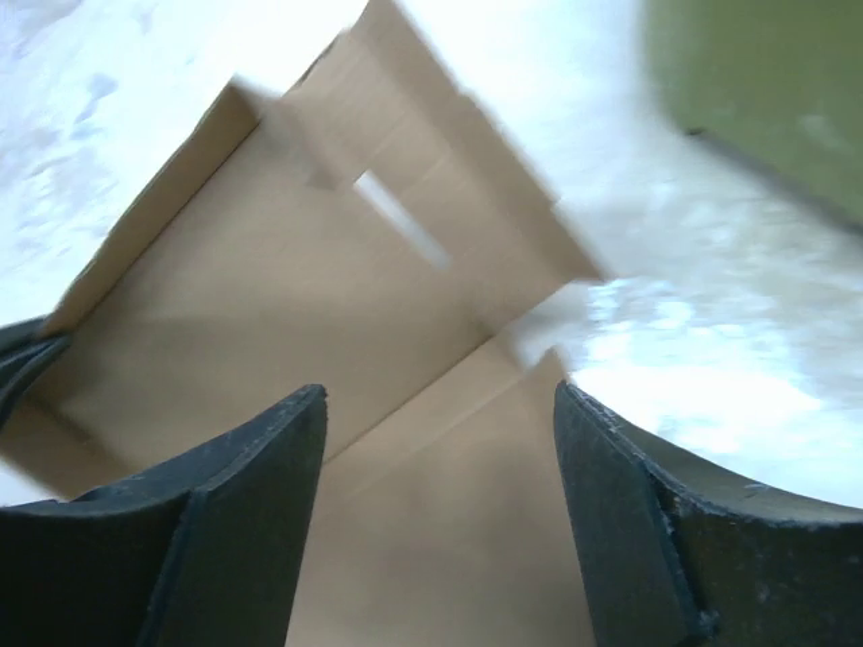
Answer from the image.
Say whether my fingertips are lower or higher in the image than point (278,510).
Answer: Higher.
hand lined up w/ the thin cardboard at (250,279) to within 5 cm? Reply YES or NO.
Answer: NO.
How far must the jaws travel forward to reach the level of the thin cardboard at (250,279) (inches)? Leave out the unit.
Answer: 3.1
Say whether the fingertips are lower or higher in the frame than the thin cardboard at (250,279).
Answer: Lower.
